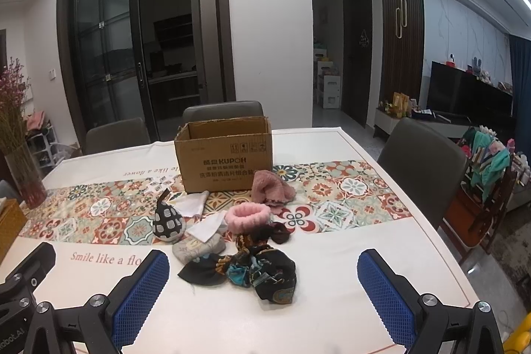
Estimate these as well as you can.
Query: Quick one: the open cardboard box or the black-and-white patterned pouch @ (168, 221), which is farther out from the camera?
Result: the open cardboard box
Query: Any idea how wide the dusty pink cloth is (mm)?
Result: 73 millimetres
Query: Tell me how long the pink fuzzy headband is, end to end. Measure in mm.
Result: 89 millimetres
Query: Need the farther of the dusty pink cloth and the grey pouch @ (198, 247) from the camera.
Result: the dusty pink cloth
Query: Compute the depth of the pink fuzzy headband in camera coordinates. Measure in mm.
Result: 436 millimetres
